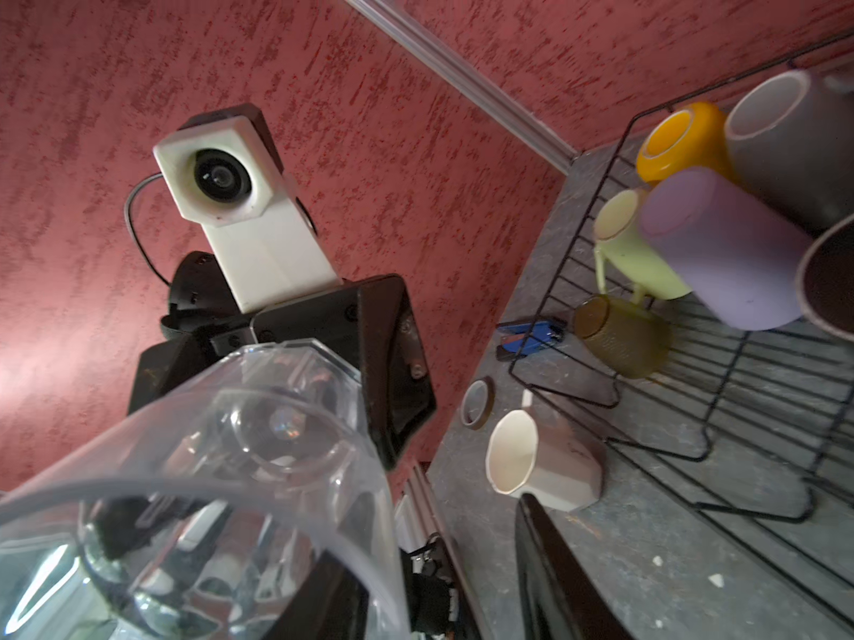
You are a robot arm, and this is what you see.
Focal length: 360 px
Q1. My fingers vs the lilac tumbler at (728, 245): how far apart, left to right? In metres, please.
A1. right by 0.211 metres

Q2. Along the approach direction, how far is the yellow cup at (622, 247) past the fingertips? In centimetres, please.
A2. 28.4 centimetres

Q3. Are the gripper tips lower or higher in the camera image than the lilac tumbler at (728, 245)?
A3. lower

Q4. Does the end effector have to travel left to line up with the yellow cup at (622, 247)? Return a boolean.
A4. false

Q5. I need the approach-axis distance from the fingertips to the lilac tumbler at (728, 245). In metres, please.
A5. 0.187 metres

